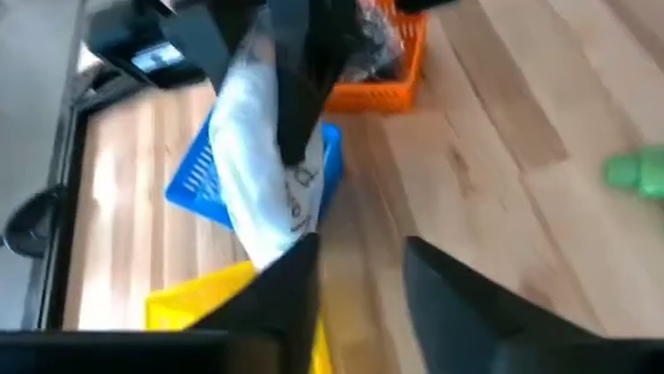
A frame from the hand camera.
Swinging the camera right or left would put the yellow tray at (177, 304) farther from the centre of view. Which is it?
right
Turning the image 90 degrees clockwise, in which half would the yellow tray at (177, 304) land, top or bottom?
top
